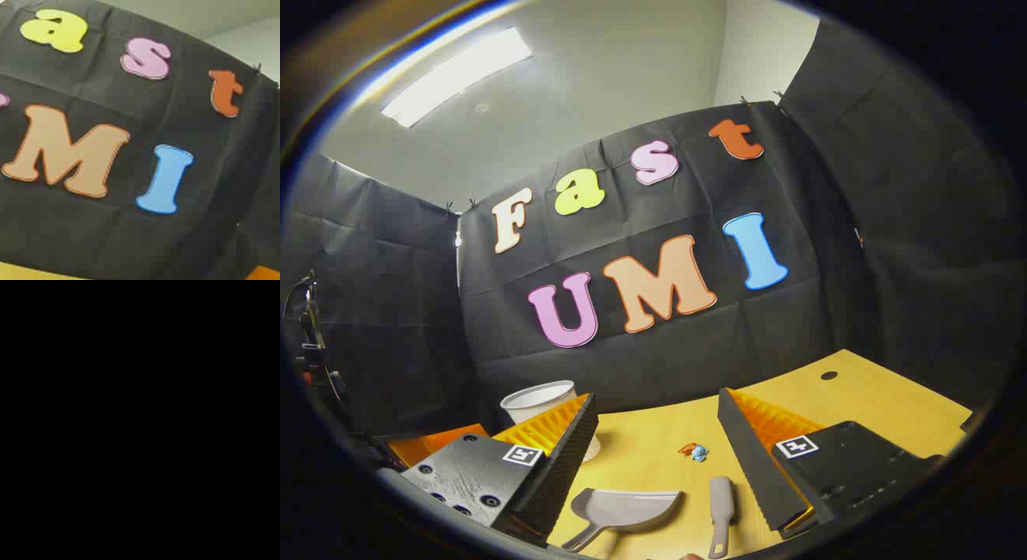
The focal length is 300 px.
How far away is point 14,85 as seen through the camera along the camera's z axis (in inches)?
27.21

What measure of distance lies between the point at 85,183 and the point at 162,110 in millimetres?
336

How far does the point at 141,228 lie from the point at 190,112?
1.389 ft

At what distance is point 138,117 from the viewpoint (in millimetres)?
828

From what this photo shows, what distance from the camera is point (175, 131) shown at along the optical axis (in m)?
0.881

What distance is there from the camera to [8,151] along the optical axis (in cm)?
65.3

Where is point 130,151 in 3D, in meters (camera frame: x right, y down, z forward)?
(-0.026, 0.035, 0.802)

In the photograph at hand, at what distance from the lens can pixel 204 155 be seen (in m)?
0.917

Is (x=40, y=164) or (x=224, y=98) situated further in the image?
(x=224, y=98)

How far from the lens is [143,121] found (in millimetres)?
835

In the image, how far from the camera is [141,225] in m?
0.781

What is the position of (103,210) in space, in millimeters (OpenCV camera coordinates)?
(-88, 207, 740)

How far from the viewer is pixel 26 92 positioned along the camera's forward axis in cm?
70.3

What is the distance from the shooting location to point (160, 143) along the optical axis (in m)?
0.848

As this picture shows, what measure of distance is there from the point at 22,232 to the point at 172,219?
43.1cm

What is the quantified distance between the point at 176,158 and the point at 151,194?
14.1 cm

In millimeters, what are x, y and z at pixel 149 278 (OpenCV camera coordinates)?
(62, 446, 777)

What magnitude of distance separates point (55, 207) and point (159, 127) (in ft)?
1.284

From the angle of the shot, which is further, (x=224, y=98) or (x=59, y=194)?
(x=224, y=98)

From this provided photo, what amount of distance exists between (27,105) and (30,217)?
32.7 cm

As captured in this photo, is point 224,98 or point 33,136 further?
point 224,98
